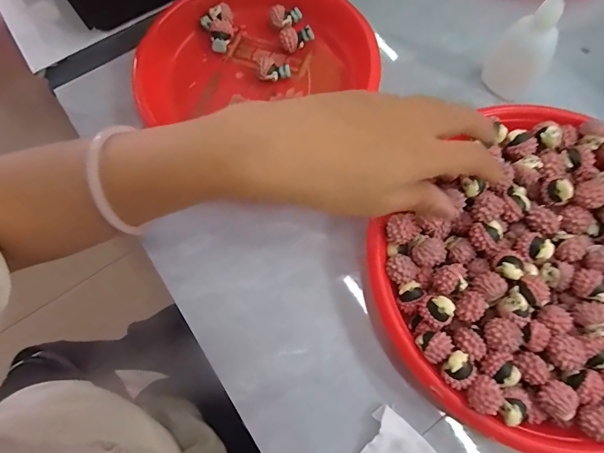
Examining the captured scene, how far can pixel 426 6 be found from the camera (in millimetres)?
396

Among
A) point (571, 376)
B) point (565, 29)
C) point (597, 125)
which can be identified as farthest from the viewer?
point (565, 29)

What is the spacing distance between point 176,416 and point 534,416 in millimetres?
299

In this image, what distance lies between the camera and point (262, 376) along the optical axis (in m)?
0.251

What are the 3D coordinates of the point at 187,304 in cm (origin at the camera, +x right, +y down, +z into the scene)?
(-8.3, 5.7, 27.3)

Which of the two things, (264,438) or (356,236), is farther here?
(356,236)

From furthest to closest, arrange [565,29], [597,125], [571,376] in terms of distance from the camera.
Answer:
[565,29]
[597,125]
[571,376]

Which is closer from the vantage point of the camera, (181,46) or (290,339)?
(290,339)

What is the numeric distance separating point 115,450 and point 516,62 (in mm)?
421

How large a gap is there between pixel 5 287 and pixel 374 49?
30.2 cm

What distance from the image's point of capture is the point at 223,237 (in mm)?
291

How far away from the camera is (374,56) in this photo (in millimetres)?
299

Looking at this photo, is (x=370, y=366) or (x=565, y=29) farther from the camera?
(x=565, y=29)

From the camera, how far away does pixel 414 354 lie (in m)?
0.227

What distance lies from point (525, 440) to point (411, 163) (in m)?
0.170

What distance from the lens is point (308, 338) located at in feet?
0.847

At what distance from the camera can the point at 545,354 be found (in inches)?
8.68

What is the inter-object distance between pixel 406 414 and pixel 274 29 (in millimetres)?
332

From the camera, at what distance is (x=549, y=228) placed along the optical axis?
244mm

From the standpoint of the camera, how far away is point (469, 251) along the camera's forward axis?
0.840 ft

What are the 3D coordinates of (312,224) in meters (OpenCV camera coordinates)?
(0.008, -0.002, 0.287)

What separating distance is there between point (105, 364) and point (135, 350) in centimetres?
3.3

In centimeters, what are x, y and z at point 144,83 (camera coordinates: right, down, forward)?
(-13.5, -12.2, 32.3)
